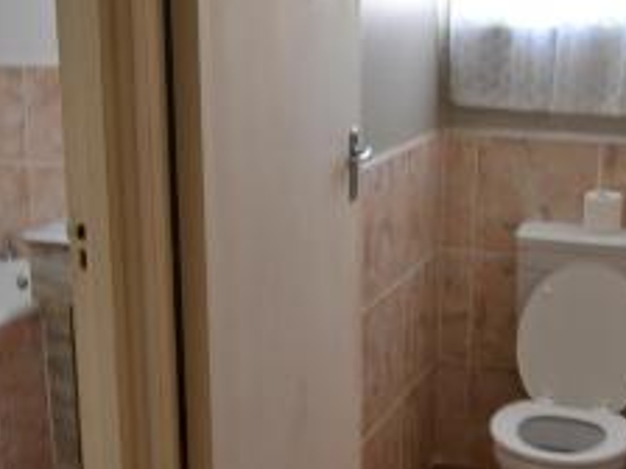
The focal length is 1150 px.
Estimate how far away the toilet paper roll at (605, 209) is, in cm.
306.1
